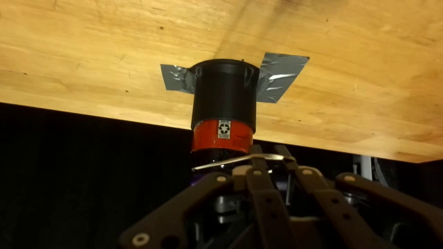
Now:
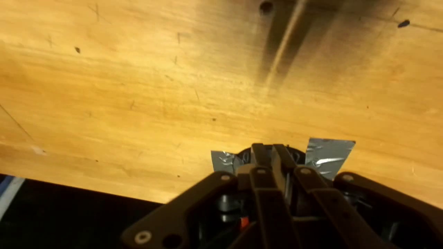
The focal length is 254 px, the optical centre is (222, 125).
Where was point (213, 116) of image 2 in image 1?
[160, 24]
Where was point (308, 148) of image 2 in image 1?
[262, 63]
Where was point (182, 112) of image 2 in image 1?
[122, 17]
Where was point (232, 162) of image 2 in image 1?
[183, 77]
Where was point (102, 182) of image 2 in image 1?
[39, 97]
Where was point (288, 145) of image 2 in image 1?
[242, 60]
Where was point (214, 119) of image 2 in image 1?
[161, 28]
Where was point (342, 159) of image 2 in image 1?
[294, 75]
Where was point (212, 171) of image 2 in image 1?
[163, 86]
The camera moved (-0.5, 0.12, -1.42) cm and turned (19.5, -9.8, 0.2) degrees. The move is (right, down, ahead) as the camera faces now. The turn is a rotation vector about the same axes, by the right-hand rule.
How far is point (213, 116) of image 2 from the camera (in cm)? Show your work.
Same point in image 1: (160, 24)
Lens distortion: small
Corrected for the turn = (160, 24) rotated by (-19.5, 9.8, -0.2) degrees = (207, 117)
Disparity in x = 207 - 213 = -6 px, too small to triangulate
Estimated depth: about 27.3 cm
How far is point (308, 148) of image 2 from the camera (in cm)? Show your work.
Same point in image 1: (262, 63)
Lens distortion: small
Corrected for the turn = (262, 63) rotated by (-19.5, 9.8, -0.2) degrees = (307, 150)
Disparity in y = 150 - 148 = 2 px, too small to triangulate
Estimated depth: about 29.8 cm
